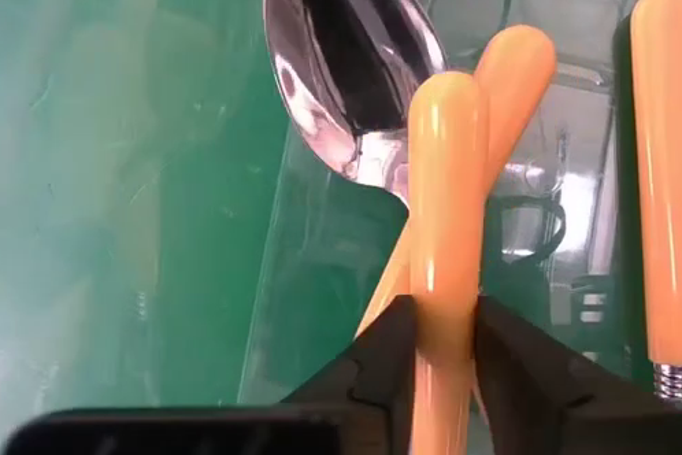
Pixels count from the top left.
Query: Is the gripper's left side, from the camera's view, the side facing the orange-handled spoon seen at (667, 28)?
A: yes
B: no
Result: B
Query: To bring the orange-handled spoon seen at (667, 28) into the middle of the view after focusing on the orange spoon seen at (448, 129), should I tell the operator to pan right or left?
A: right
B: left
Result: A
